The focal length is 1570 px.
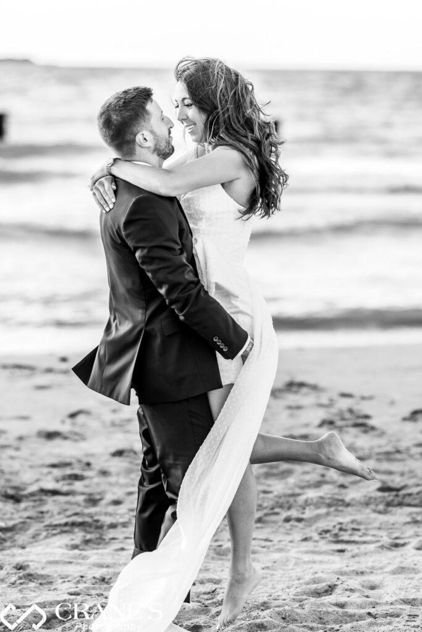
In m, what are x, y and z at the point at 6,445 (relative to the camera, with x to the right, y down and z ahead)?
(-1.33, 0.84, 10.21)

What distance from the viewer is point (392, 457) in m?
9.77

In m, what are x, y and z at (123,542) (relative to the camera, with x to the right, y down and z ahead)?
(-0.43, 1.12, 7.77)

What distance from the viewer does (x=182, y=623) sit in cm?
603

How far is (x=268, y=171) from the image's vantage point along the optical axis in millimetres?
5625

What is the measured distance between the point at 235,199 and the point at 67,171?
95.8 ft

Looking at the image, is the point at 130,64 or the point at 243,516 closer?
the point at 243,516

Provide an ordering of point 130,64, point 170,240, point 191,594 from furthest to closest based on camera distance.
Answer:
point 130,64 → point 191,594 → point 170,240

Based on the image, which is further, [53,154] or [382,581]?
[53,154]

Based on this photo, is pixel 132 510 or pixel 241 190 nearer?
pixel 241 190

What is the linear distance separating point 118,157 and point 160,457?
1.06 m

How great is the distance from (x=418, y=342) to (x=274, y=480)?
19.4 ft

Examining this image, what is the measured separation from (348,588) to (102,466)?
10.7ft

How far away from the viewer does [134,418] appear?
11.2 metres

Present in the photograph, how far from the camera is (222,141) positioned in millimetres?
5516

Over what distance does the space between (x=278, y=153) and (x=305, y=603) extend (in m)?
1.81

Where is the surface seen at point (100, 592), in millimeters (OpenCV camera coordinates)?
(-460, 1149, 6535)

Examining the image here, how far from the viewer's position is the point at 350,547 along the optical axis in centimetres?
761

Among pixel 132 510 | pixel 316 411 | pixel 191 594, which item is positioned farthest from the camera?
pixel 316 411

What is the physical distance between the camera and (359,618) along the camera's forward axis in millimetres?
5977

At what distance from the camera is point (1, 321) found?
53.9 feet

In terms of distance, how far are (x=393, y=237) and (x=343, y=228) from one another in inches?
47.2
